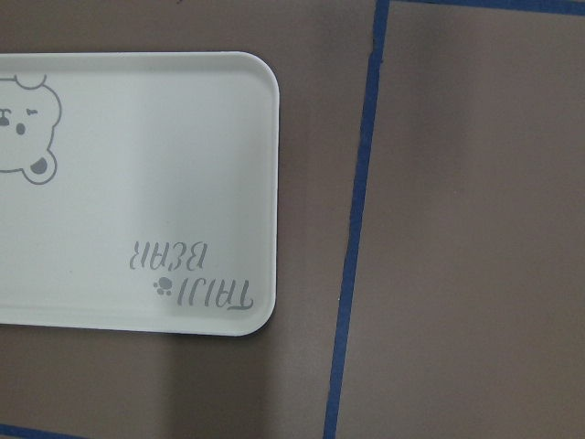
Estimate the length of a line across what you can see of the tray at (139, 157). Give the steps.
Physical span: about 22.8 cm
Edge pixels: (139, 53), (139, 330)
Apparent span = 330 - 53 = 277 px
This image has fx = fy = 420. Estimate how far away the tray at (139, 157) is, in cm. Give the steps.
Depth = focal length * physical span / apparent span = 420 * 22.8 / 277 = 34.6 cm
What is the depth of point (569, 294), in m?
0.33
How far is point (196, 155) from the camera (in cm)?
34.6
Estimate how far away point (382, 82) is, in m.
0.33
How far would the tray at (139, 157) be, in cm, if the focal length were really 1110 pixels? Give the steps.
Depth = focal length * physical span / apparent span = 1110 * 22.8 / 277 = 91.4 cm
